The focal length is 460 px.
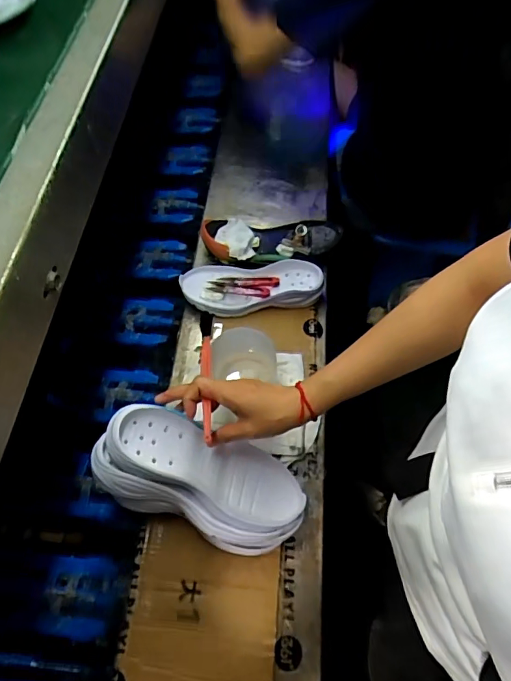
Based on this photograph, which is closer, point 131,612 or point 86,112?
point 86,112

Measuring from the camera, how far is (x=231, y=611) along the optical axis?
0.554 metres

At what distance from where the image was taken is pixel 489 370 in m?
0.268

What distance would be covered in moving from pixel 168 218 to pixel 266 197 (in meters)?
0.214

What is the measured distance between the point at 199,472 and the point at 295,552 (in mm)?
173

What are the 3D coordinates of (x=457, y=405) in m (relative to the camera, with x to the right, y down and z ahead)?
(0.123, 0.040, 0.280)

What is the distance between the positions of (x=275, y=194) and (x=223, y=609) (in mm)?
733

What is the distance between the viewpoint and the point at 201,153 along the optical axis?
1.036 m

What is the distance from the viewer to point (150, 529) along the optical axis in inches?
23.57

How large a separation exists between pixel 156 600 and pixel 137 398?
295 millimetres

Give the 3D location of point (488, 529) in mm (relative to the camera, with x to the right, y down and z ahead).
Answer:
(125, 102, 248)

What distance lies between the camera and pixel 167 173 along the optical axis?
3.288 ft

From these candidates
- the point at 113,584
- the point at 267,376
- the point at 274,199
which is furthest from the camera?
the point at 274,199

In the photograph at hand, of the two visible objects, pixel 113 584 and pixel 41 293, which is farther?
pixel 113 584

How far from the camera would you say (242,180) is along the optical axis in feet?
3.119

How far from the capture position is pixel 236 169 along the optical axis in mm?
955

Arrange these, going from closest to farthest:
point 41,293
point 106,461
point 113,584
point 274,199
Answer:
point 41,293 < point 106,461 < point 113,584 < point 274,199

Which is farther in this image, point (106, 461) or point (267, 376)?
point (267, 376)

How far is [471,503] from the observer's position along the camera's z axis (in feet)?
0.854

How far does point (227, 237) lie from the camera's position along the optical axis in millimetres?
813

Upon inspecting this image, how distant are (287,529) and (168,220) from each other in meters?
0.679

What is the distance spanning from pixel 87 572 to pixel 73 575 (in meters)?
0.024

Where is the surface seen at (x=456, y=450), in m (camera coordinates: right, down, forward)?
(0.119, 0.066, 0.274)
